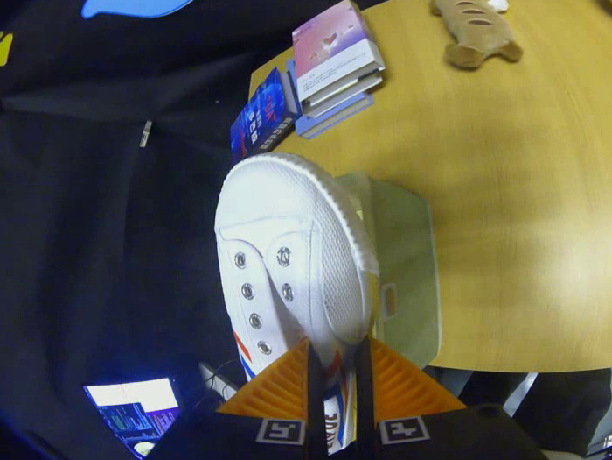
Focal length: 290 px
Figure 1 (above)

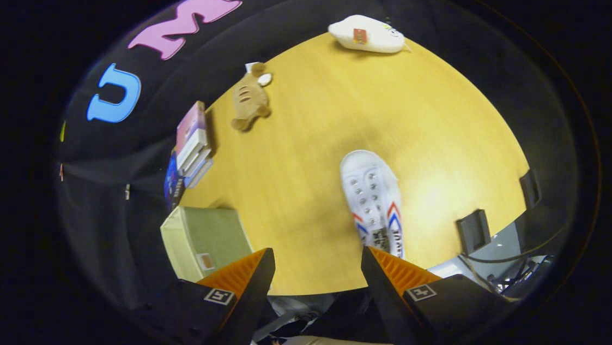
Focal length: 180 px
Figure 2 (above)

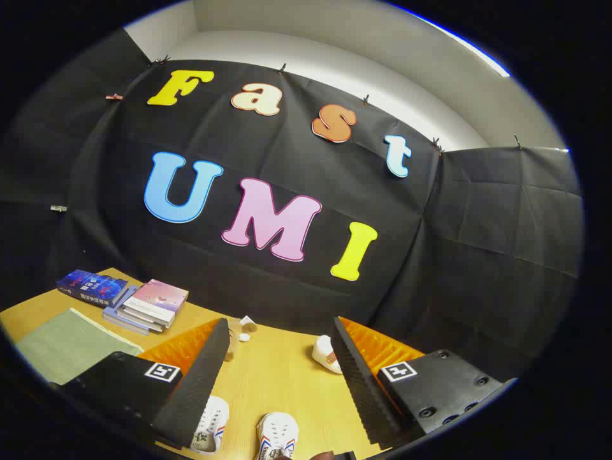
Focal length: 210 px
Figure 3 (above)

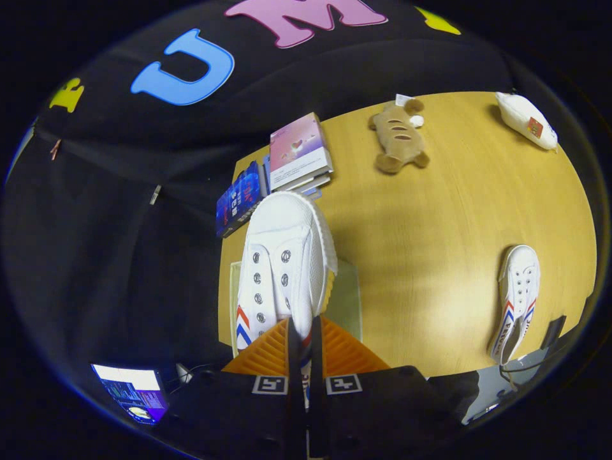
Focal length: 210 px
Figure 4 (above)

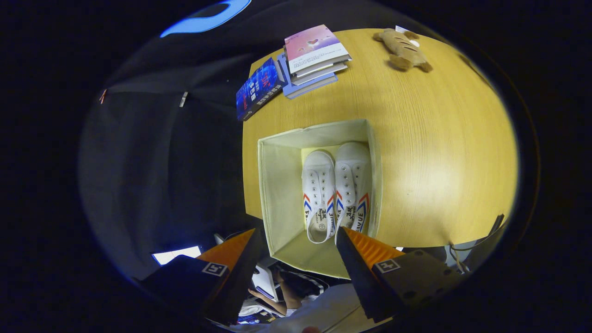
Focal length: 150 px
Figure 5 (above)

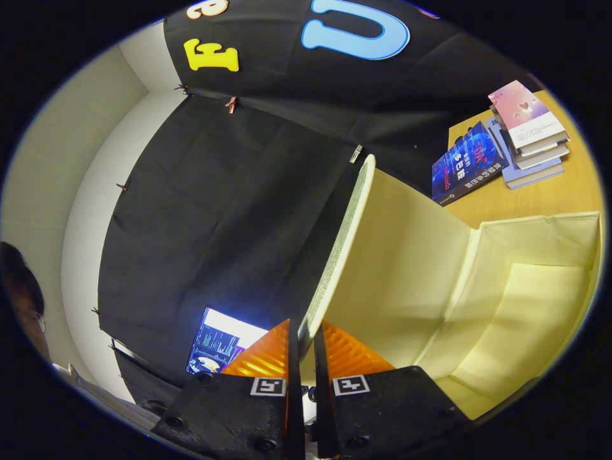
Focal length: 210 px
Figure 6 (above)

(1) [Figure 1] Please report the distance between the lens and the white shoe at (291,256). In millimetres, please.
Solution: 123
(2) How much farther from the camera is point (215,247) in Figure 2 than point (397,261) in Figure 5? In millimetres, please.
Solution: 243
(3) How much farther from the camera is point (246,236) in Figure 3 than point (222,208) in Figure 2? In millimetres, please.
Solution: 377
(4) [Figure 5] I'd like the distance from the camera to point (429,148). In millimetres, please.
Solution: 163
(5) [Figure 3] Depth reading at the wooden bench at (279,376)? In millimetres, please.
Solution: 464
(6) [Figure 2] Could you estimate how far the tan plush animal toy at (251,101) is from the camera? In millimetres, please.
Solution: 436
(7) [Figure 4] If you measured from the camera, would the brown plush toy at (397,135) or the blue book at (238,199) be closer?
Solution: brown plush toy
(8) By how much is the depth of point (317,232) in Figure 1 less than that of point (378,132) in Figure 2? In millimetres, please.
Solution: 185
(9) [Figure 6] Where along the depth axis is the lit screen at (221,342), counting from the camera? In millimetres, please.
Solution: 644
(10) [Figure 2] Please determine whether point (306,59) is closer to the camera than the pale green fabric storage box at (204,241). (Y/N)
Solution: N
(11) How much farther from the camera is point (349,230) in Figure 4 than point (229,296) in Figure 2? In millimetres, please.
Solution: 399
